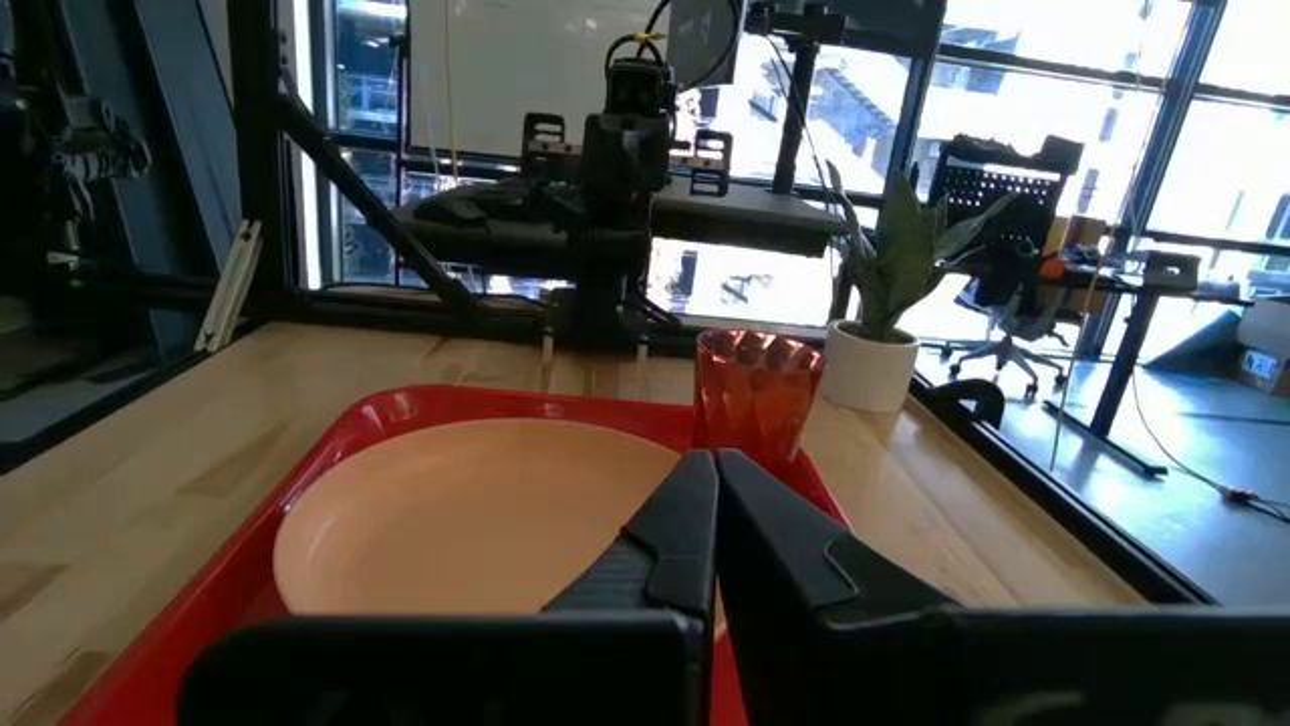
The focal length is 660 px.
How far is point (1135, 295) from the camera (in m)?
2.87
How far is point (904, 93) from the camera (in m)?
3.46
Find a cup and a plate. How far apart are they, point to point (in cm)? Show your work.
Cup: at (758, 370), depth ≈ 44.0 cm
Plate: at (464, 517), depth ≈ 40.9 cm
Difference across the image ≈ 21.0 cm
Depth difference = 44.0 − 40.9 = 3.1 cm
Total distance = √(difference across the image² + depth difference²) = √(21.0² + 3.1²) = 21.2 cm
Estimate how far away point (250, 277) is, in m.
0.68
